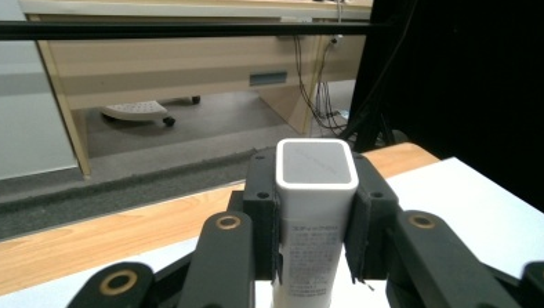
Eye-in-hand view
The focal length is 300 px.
Measure the white rectangular bottle at (x=311, y=220) to the spot at (x=264, y=200), straight line.
About 0.02m.
Find which of the spot at (x=264, y=200) and the spot at (x=227, y=104) lies farther from the camera.
The spot at (x=227, y=104).
Depth of the white rectangular bottle at (x=311, y=220) from the viewer?
About 0.09m.
